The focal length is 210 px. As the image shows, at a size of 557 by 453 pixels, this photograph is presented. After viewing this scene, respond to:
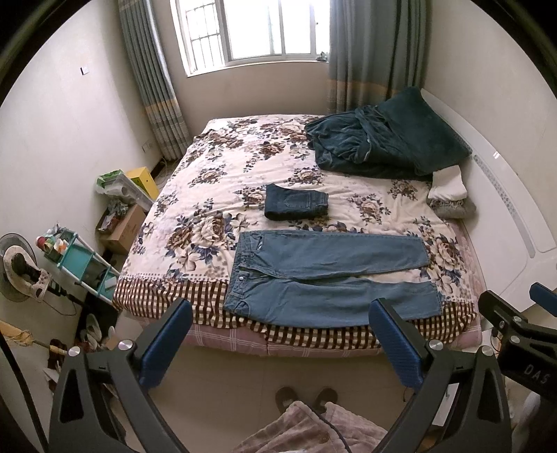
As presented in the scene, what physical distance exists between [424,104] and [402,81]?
0.578 metres

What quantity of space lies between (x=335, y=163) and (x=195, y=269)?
3.008ft

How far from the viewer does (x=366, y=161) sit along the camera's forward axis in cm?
107.6

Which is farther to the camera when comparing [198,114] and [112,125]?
[198,114]

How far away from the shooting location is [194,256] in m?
0.873

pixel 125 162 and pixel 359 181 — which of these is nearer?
pixel 359 181

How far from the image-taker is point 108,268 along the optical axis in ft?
3.607

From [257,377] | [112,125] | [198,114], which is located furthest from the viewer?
[198,114]

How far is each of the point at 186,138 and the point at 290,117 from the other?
120.2 cm

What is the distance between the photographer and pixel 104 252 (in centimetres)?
140.4

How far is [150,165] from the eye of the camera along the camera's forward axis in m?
1.998

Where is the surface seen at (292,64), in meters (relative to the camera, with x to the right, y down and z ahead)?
(0.118, -1.499, 1.411)

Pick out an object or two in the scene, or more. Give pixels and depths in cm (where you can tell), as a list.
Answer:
- floral bed (209, 195): 109.2 cm
- teal rack (80, 261)
- dark green blanket (383, 143): 104.9 cm

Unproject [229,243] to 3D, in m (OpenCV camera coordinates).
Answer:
(-0.214, 0.031, 0.909)

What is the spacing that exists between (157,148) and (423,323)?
2803mm

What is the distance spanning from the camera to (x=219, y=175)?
1191mm

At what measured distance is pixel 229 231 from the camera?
944mm

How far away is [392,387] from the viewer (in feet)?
2.663
